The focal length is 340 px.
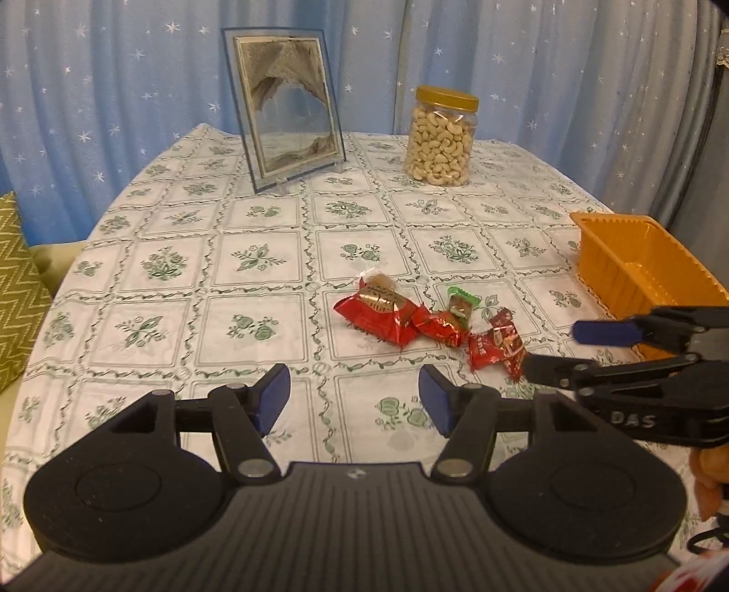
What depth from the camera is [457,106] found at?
1.333 ft

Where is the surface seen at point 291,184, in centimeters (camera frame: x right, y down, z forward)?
(-8.6, -13.8, 43.6)

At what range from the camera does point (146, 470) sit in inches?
2.03

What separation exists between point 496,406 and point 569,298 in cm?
28.5

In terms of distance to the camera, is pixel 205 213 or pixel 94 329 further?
pixel 205 213

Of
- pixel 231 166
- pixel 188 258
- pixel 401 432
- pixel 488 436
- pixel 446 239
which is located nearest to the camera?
pixel 488 436

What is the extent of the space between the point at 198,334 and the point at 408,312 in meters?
0.162

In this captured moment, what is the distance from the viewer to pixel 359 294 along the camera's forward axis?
0.816 ft

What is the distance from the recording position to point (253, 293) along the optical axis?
28.2cm

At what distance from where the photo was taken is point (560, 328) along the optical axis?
273 mm

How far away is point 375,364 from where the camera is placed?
238 millimetres

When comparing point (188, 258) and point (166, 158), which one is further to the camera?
point (166, 158)

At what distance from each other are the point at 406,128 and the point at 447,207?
0.381 meters

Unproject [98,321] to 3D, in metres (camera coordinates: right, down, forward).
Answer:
(-0.229, 0.030, 0.240)

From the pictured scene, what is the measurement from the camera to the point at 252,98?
0.352m

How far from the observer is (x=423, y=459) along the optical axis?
0.185 metres

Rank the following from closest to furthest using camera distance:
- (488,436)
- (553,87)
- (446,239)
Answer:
(488,436) → (446,239) → (553,87)

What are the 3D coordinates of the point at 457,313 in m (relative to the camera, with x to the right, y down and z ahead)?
(0.081, 0.020, 0.261)

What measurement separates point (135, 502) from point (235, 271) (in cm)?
27.3

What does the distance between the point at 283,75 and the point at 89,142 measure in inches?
22.12

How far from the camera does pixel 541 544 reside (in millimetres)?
36

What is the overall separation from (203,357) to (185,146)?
494 millimetres

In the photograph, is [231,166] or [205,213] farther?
[231,166]
